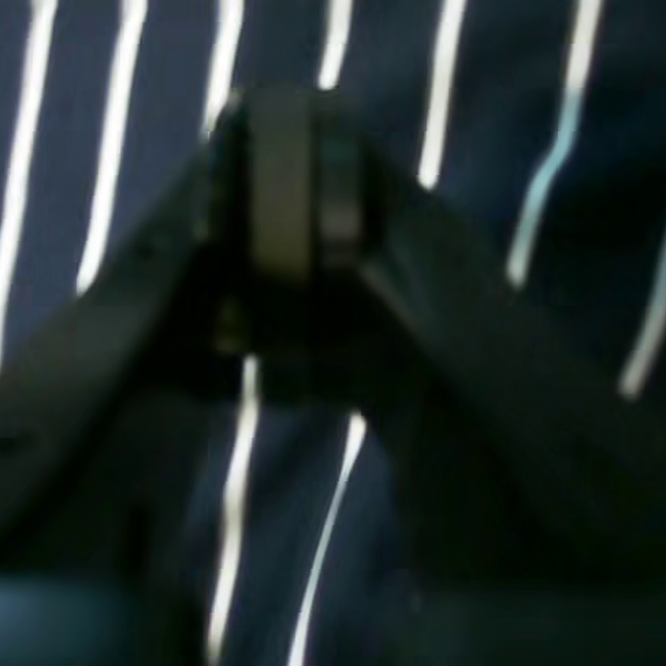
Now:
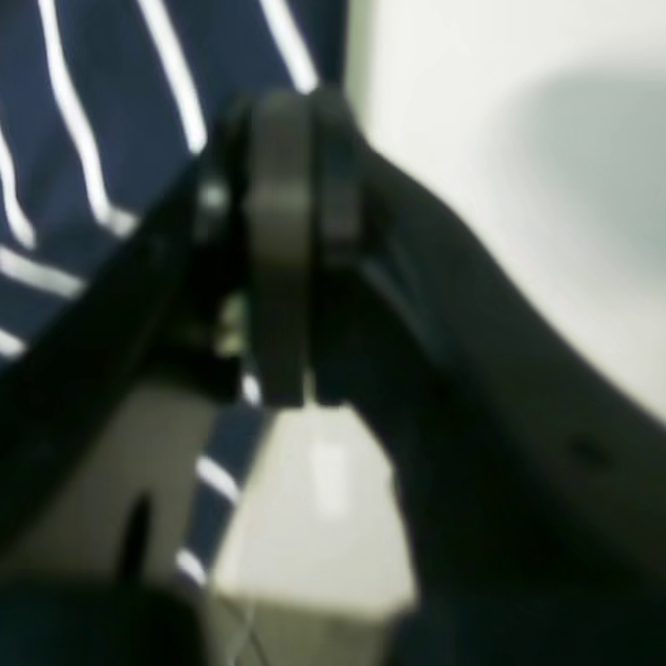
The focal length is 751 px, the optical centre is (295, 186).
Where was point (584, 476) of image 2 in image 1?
on the gripper
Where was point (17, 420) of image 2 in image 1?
on the gripper
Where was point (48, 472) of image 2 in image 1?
on the gripper
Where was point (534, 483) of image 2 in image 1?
on the gripper
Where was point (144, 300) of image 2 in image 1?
on the gripper
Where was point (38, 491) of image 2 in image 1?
on the gripper
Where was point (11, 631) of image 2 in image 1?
on the gripper
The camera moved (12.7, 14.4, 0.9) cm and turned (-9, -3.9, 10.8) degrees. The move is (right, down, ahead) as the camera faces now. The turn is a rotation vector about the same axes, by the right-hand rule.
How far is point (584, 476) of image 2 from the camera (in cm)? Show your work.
In image 1: it moves with the camera, so can't triangulate
Estimated depth ≈ 5.4 cm
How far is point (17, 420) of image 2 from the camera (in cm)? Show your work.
In image 1: it moves with the camera, so can't triangulate
Estimated depth ≈ 6.1 cm
